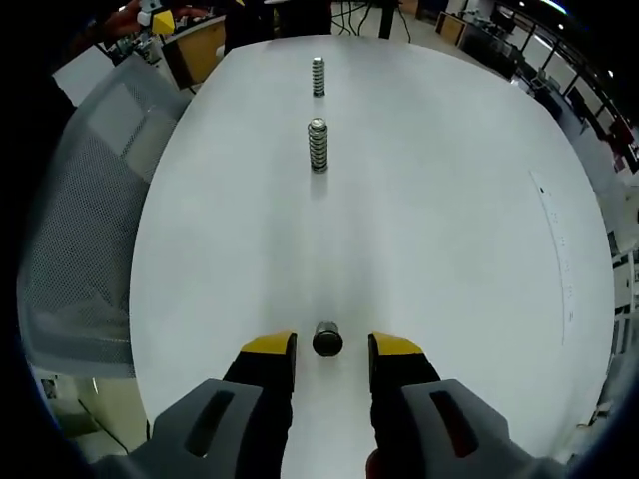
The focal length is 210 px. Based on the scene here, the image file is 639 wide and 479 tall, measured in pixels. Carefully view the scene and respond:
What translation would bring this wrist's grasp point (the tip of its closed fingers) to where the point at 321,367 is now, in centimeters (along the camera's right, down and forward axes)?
(-0.8, 3.3, 1.7)

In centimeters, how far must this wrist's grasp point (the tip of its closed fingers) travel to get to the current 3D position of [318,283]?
4.9

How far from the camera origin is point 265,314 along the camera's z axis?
0.154 metres

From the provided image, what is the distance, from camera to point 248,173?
0.193 m

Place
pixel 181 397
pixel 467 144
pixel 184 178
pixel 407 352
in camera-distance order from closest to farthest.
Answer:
pixel 407 352 → pixel 181 397 → pixel 184 178 → pixel 467 144

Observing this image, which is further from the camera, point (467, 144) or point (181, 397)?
point (467, 144)

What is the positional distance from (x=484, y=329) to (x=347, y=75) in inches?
15.08

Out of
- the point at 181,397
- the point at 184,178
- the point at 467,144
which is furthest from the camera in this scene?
the point at 467,144

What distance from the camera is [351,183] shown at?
7.45 inches

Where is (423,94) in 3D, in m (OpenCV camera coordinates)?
(0.152, -0.237, 0.247)

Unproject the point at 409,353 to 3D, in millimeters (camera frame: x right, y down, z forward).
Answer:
(38, 50, 82)

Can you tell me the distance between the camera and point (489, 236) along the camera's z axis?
17.6 cm

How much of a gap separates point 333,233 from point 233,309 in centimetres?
10.5

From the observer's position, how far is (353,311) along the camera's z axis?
0.511 feet

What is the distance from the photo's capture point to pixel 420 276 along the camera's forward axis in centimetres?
16.4

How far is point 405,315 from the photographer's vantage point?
0.154 metres

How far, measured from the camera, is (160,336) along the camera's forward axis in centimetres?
14.2

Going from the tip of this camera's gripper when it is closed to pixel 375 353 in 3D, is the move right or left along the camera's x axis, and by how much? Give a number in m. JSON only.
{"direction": "right", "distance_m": 0.018}

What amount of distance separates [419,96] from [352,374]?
36.4 cm

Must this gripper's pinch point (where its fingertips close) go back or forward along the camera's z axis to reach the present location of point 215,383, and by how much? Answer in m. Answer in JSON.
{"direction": "back", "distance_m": 0.069}

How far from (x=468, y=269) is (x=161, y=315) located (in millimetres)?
297

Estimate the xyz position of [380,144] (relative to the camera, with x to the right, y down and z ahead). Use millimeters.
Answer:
(58, -108, 206)

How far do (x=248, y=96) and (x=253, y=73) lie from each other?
89 mm

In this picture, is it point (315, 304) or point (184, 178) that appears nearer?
point (315, 304)

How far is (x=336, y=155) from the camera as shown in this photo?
200 millimetres

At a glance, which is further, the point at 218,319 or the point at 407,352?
the point at 218,319

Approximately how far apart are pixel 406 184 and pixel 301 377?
0.196m
